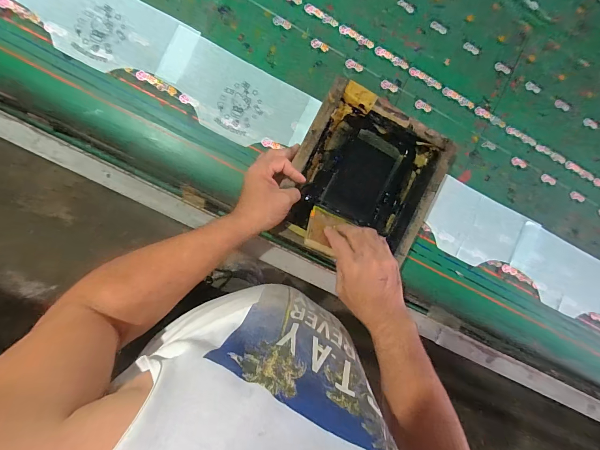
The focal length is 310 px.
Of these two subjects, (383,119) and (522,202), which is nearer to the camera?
(383,119)

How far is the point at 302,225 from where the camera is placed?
0.554 m

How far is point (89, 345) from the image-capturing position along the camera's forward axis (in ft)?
0.916

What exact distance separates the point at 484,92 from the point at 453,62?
3.47 inches

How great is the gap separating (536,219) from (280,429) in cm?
66.1

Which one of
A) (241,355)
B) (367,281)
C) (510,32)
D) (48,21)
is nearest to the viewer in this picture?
(241,355)

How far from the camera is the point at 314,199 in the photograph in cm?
56.1

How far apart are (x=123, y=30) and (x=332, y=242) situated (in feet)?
1.618

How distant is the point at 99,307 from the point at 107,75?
1.266 ft

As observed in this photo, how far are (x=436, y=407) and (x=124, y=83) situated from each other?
0.669 metres

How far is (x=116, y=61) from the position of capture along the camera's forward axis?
1.694ft

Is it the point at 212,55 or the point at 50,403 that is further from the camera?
the point at 212,55

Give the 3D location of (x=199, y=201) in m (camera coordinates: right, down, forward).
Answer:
(-0.193, -0.045, 0.598)

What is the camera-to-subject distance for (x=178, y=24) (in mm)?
525

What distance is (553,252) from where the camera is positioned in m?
0.631

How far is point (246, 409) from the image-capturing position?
242 millimetres

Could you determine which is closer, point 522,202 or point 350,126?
point 350,126

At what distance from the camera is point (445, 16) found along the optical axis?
1.991 ft

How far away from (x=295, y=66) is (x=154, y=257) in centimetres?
41.1

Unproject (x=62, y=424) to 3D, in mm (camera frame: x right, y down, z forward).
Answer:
(-152, 127, 198)

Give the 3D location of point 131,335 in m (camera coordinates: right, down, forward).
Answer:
(-0.213, 0.140, 0.392)

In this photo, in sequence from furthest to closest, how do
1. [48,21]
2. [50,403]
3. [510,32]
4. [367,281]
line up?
1. [510,32]
2. [48,21]
3. [367,281]
4. [50,403]

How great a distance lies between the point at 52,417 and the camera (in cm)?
19.9
